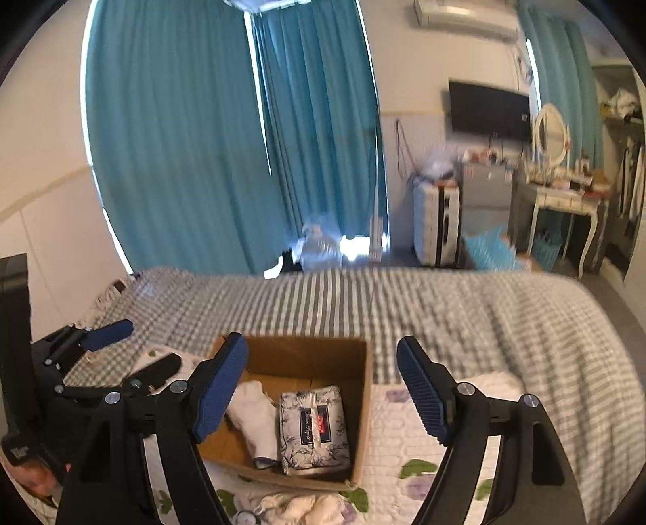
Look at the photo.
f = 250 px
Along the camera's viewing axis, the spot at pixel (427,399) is 8.4 centimetres out.
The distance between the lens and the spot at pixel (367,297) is 48.8 centimetres.
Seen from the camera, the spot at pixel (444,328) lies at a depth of 40.1 centimetres.
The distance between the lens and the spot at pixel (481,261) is 120.3 centimetres.
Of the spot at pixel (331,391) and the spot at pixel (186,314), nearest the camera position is the spot at pixel (331,391).
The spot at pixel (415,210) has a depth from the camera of 173.4 centimetres.
